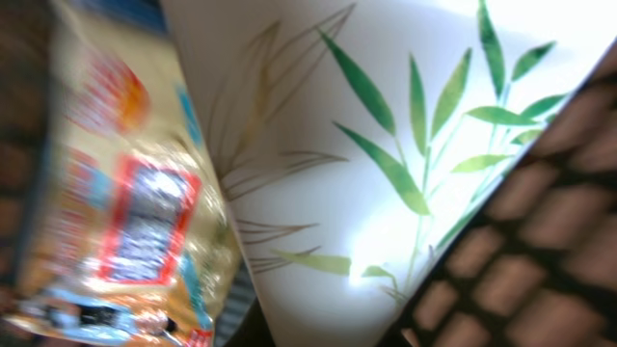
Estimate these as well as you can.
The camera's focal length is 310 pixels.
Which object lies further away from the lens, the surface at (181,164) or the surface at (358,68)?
The surface at (181,164).

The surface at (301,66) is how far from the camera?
7.7cm.

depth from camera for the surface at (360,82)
7.7cm.

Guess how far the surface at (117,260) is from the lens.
19.2cm.

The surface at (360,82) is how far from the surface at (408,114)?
1.5cm.

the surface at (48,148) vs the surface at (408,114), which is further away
The surface at (48,148).

